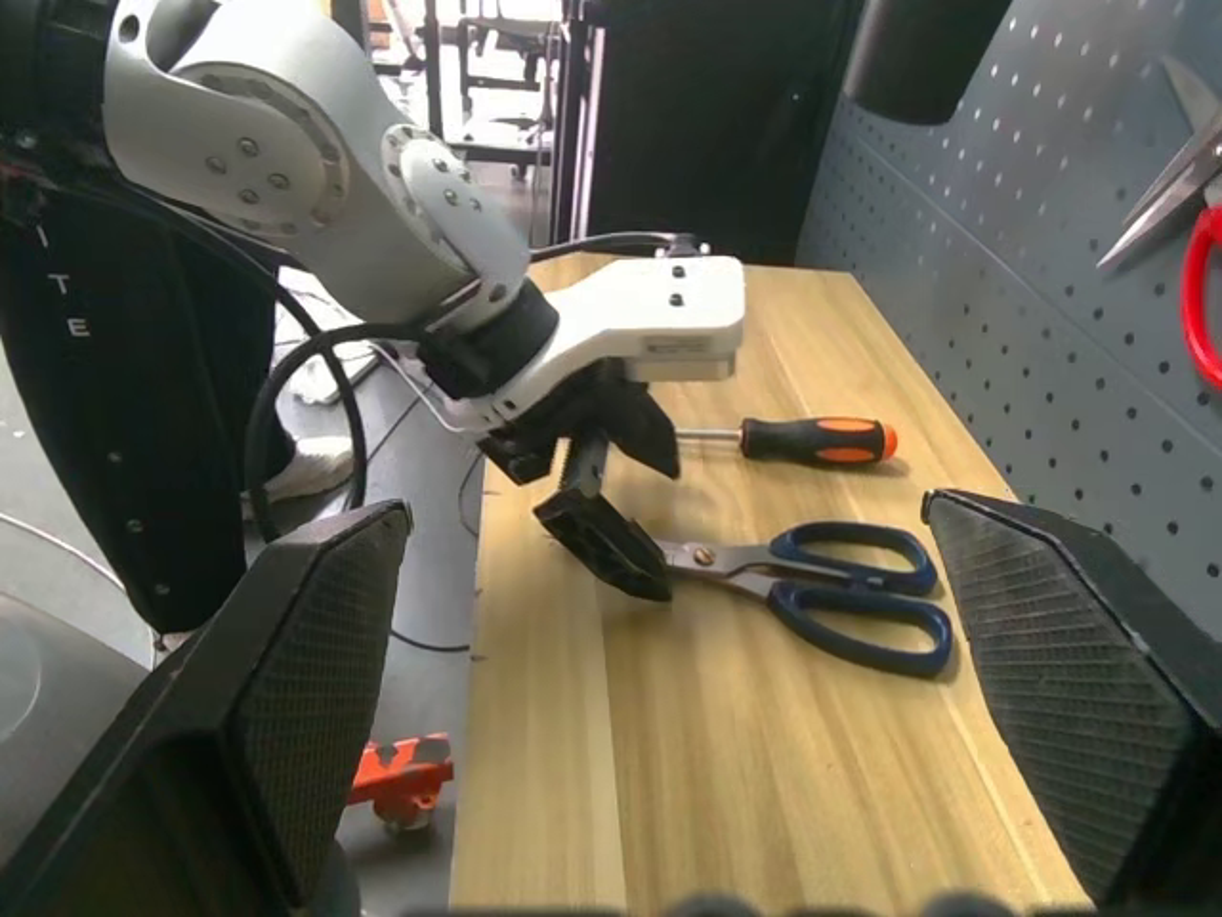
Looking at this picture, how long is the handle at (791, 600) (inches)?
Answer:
That's around 2.8 inches.
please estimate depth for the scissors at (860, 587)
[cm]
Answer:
It's about 32.2 centimeters away.
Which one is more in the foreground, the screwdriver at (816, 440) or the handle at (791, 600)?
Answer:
It's the handle.
